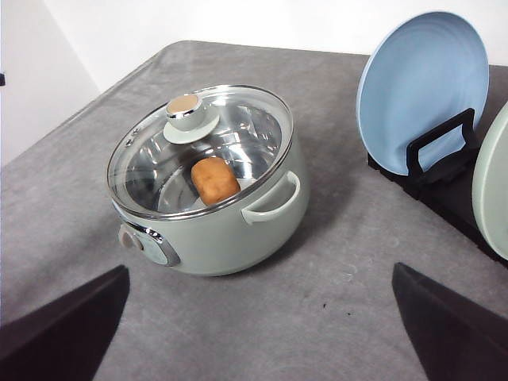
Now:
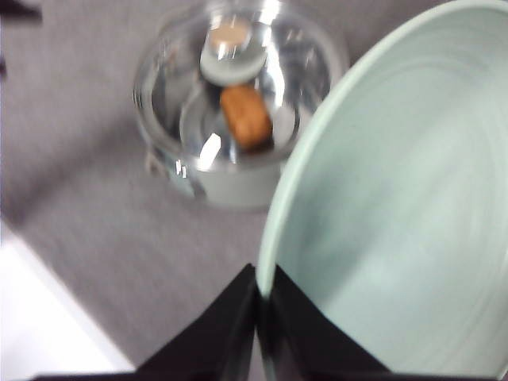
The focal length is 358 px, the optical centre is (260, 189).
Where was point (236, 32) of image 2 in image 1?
[187, 100]
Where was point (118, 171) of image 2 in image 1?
[101, 263]
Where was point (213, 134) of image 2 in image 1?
[187, 208]
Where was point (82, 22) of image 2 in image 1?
[80, 148]
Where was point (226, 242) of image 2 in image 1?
[208, 314]
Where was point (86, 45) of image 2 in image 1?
[81, 164]
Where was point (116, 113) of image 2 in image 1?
[103, 213]
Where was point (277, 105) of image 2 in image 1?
[247, 178]
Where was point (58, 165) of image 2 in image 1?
[45, 268]
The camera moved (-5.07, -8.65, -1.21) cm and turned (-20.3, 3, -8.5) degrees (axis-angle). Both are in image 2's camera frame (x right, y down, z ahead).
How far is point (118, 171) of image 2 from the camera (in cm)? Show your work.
In image 1: (101, 263)
Lens distortion: small
Corrected for the turn = (101, 263) rotated by (20.3, -3, 8.5) degrees = (78, 109)
Shift in y = 109 - 171 = -62 px
Pixels from centre = 109 - 189 = -80 px
Depth = (focal length * move down - pixels from centre * move ahead) / shift = (358 * (-8.65) - (-80) * (-1.21)) / (-62) = (-3096.7 - 96.8) / (-62) = -3193.5 / (-62) = 51.5 cm
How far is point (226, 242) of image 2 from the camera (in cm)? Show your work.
In image 1: (208, 314)
Lens distortion: small
Corrected for the turn = (208, 314) rotated by (20.3, -3, 8.5) degrees = (184, 173)
Shift in y = 173 - 242 = -69 px
Pixels from centre = 173 - 189 = -16 px
Depth = (focal length * move down - pixels from centre * move ahead) / shift = (358 * (-8.65) - (-16) * (-1.21)) / (-69) = (-3096.7 - 19.36) / (-69) = -3116.06 / (-69) = 45.2 cm
